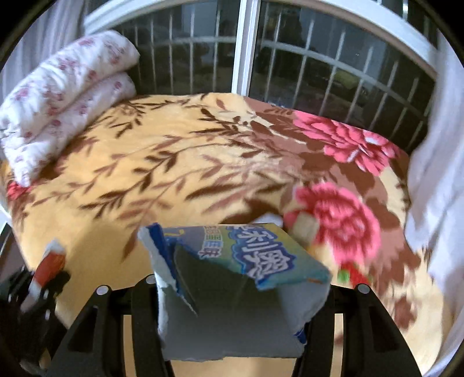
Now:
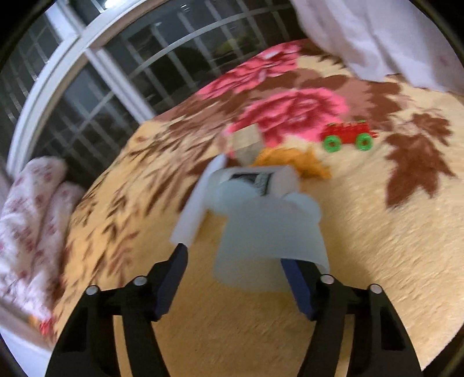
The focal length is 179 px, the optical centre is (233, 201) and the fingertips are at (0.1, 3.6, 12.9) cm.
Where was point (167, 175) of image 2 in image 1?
[227, 181]
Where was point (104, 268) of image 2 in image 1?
[117, 207]
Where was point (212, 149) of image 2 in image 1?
[275, 196]
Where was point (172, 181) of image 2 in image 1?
[228, 192]
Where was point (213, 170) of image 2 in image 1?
[267, 220]
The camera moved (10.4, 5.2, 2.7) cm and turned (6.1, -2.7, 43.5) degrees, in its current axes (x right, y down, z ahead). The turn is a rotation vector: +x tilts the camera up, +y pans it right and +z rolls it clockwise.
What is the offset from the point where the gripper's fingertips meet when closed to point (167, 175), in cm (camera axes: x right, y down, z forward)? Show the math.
Same point in image 1: (227, 181)
Lens distortion: small
With the camera's turn undone = (227, 181) rotated by (-6.1, 2.7, -43.5) degrees = (230, 205)
Parallax in x = 230 - 167 = 63 px
Pixels from centre = 230 - 233 = -3 px
Depth = (focal length * move right - pixels from centre * move ahead) / parallax = (179 * 10.4 - (-3) * 2.7) / 63 = (1861.6 - (-8.1)) / 63 = 1869.7 / 63 = 29.7 cm
Right of the camera: about -11.7 cm
Down from the camera: about -4.6 cm
Offset = (right, down, depth) - fingertips = (-11.7, -4.6, 29.7) - (0.1, 3.6, 12.9) = (-11.8, -8.2, 16.8) cm
Would closing now pinch that exact spot? no
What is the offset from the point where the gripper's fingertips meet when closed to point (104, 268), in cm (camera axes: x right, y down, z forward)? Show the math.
Same point in image 1: (117, 207)
Lens distortion: too large to triangulate
Depth: about 23.0 cm
Right of the camera: about -22.1 cm
Down from the camera: about 11.4 cm
Offset = (right, down, depth) - fingertips = (-22.1, 11.4, 23.0) - (0.1, 3.6, 12.9) = (-22.2, 7.8, 10.1) cm
Would closing now pinch that exact spot? no
